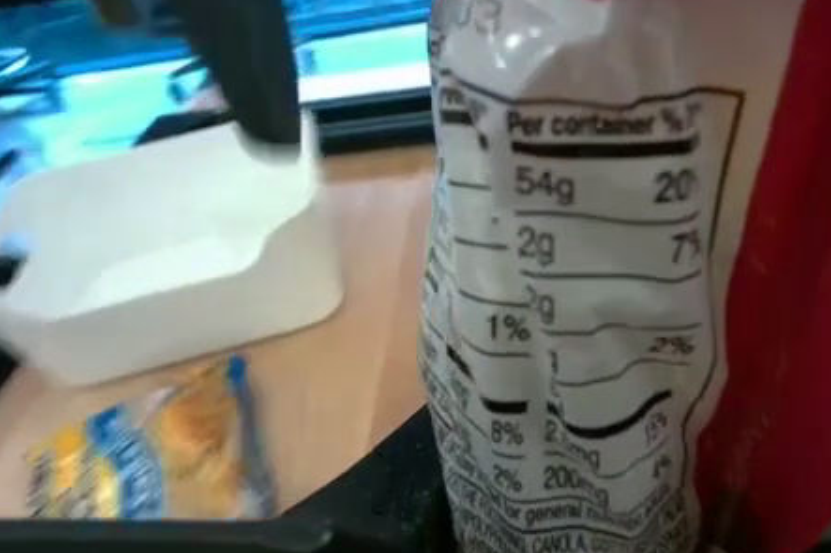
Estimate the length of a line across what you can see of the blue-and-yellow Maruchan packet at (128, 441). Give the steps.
Actual size ≈ 11.1 cm
Edge pixels: (37, 445), (257, 437)
Size in the image = √((257 − 37)² + (445 − 437)²) = 220 px
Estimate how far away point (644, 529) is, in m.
0.065
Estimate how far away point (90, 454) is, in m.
0.287
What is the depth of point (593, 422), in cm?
6.0
